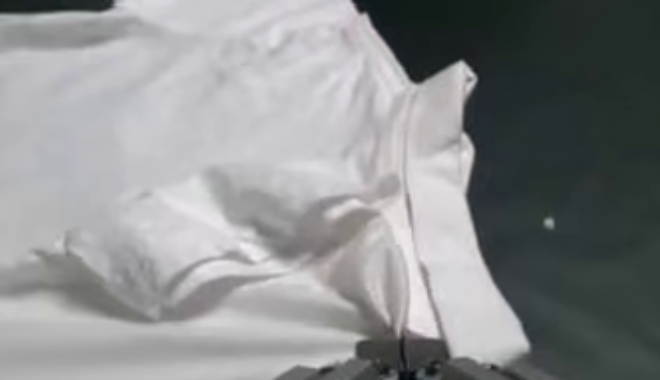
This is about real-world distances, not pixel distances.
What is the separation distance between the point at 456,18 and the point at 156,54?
204mm

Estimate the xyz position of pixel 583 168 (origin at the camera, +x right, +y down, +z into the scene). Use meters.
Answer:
(0.134, -0.012, 0.338)

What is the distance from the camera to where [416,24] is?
0.45 m

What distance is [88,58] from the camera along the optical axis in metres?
0.42

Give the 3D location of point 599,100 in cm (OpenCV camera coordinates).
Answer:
(16.0, -5.3, 37.8)

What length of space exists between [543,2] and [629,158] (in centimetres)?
17.0

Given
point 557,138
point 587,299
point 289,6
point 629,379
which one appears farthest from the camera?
point 289,6

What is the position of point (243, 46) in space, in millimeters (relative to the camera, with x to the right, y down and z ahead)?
(-53, -89, 410)

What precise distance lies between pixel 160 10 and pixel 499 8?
0.24 m

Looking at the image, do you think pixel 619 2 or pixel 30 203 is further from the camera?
pixel 619 2

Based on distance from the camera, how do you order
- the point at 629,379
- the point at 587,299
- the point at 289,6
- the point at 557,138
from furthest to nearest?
the point at 289,6, the point at 557,138, the point at 587,299, the point at 629,379

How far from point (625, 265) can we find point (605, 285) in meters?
0.02

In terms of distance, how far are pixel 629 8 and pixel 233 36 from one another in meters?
0.28

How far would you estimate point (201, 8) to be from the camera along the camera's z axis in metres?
0.45

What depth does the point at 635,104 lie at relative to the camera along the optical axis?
37.2cm

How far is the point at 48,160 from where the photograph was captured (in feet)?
1.10

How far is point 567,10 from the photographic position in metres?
0.45

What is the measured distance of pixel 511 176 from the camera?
337 mm

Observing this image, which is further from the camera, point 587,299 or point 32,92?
point 32,92

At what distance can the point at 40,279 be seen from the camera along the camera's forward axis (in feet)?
0.90

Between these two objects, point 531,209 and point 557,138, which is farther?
point 557,138

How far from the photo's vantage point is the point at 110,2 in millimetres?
503
